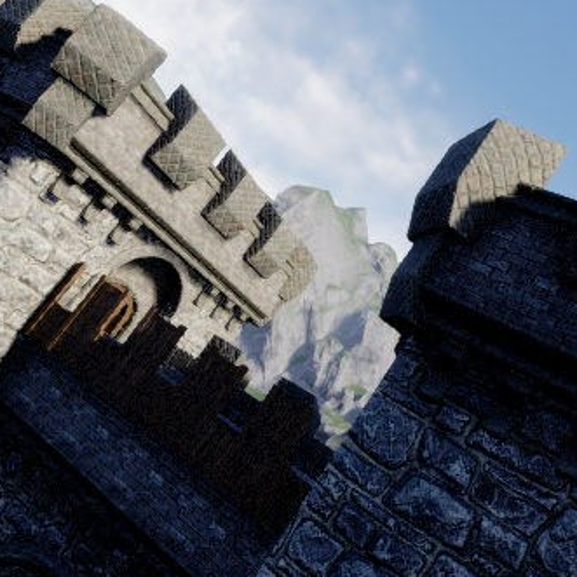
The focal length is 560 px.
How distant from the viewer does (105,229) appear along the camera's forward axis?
625 inches

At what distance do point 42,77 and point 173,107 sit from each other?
2945 millimetres

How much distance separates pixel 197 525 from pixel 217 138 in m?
9.96

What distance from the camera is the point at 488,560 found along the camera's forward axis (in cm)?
616

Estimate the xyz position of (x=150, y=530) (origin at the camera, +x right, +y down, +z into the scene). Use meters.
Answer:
(-2.64, 4.84, 11.40)

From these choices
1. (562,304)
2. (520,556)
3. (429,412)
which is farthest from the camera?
(429,412)

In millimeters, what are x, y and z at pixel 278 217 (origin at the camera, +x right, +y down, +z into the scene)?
(-187, -2360, 19401)

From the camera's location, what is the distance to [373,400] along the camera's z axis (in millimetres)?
7811

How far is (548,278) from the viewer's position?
22.8 feet

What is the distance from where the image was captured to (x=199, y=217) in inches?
681

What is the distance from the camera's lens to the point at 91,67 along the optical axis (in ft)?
44.2

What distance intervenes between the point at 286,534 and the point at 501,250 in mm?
4891

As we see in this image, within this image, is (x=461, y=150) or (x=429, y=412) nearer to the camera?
(x=429, y=412)

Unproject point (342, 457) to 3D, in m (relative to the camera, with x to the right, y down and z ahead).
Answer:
(0.78, 2.36, 7.59)

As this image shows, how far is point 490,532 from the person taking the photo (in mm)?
6286

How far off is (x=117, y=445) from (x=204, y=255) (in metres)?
6.95

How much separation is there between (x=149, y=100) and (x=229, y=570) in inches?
433

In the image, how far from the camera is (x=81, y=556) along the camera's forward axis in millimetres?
12362

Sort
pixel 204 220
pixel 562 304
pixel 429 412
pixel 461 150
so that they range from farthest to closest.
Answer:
1. pixel 204 220
2. pixel 461 150
3. pixel 429 412
4. pixel 562 304

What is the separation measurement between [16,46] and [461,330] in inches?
501

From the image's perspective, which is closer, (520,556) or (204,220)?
(520,556)

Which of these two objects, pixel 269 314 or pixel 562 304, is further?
pixel 269 314

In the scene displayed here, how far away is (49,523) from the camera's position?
13088mm
